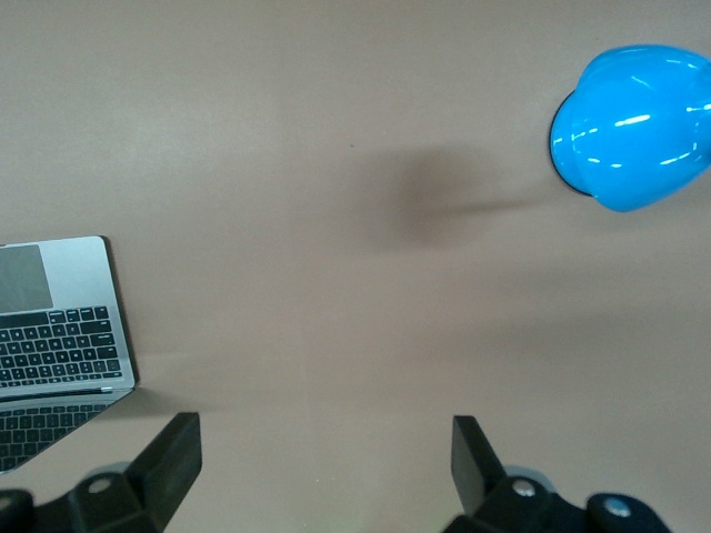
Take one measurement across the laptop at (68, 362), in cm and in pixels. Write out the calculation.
Actual size: about 23.8 cm
Endpoints: (68, 239), (68, 432)
Size in pixels = 432 - 239 = 193 px
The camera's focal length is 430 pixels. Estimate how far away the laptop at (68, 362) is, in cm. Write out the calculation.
Distance = focal length * actual size / size in pixels = 430 * 23.8 / 193 = 53.0 cm
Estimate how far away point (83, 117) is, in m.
0.52
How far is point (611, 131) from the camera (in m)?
0.29
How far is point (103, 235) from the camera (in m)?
0.55
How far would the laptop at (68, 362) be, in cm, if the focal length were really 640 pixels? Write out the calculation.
Distance = focal length * actual size / size in pixels = 640 * 23.8 / 193 = 78.9 cm
